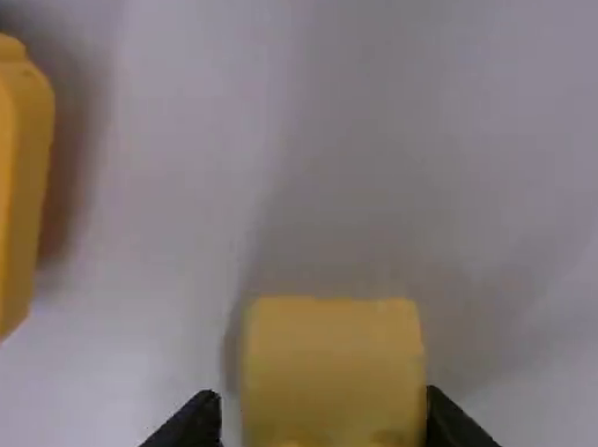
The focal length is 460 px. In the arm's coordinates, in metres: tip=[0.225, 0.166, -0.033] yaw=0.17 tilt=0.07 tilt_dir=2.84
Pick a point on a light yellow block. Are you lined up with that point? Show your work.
Light yellow block: pixel (333, 396)
Where the gripper would land: (319, 415)
Offset right in the image ≈ 0.003 m
Offset up in the image ≈ 0.016 m
Image right, in the arm's axes = (cos(yaw), sin(yaw)) = (cos(0.17), sin(0.17)) = (0.986, 0.169)
Image up, in the arm's axes = (-sin(yaw), cos(yaw)) = (-0.169, 0.986)
Move = offset right · image right + offset up · image up = 0.003 · (0.986, 0.169) + 0.016 · (-0.169, 0.986) = (0.000, 0.016) m
Goal = tip + move = (0.225, 0.166) + (0.000, 0.016) = (0.225, 0.182) m
Distance to move = √(0.000² + 0.016²) = 0.016 m
Lined up (within 0.02 m)? 0.016 < 0.02, so yes
